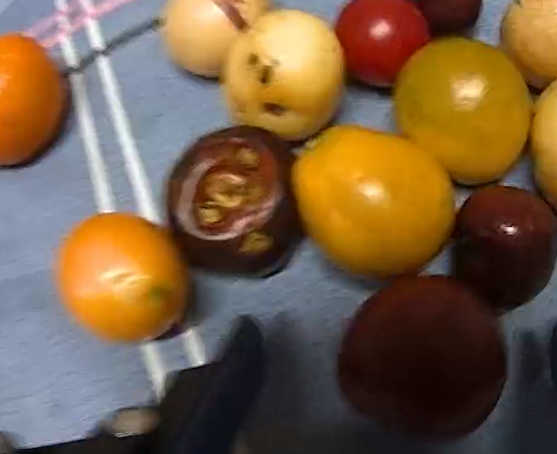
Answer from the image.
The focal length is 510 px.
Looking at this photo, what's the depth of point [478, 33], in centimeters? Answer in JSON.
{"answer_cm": 16.2}
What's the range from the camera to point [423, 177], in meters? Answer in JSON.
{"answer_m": 0.117}
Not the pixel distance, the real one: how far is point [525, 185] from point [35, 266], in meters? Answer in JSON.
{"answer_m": 0.160}
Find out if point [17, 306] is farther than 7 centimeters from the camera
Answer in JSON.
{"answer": true}
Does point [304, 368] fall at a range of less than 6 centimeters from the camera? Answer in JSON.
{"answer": false}
